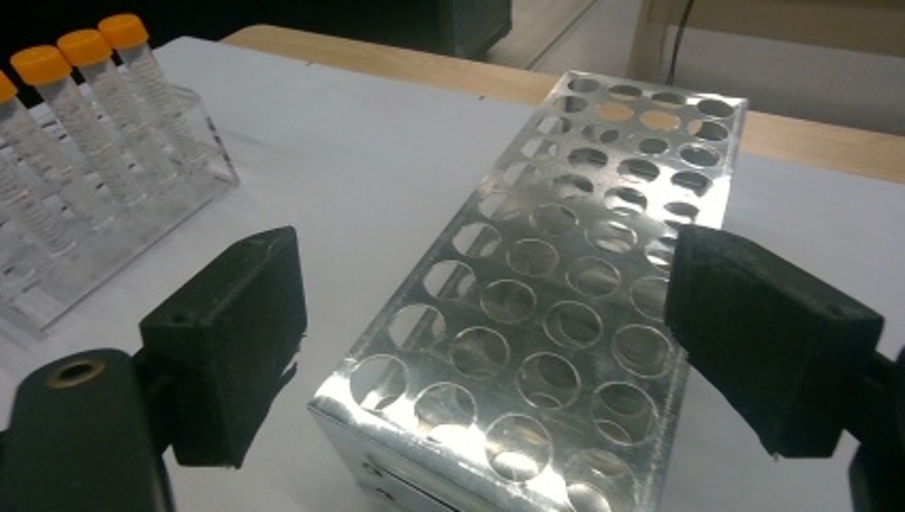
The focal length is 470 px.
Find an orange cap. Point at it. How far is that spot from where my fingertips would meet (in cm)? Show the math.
Where the fingertips would meet: at (488, 283), depth ≈ 11.2 cm
Orange cap: at (39, 62), depth ≈ 22.5 cm
Forward = object depth − fingertip depth = 22.5 − 11.2 = 11.3 cm
Right of the fingertips ≈ -21.0 cm
Down from the fingertips ≈ -10.1 cm
Distance = √(forward² + right² + down²) = √(11.3² + (-21.0)² + (-10.1)²) = 25.9 cm
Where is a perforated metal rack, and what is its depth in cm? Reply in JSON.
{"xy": [498, 400], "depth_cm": 14.1}
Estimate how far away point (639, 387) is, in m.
0.14
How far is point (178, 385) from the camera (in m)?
0.07
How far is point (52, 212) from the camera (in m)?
0.25
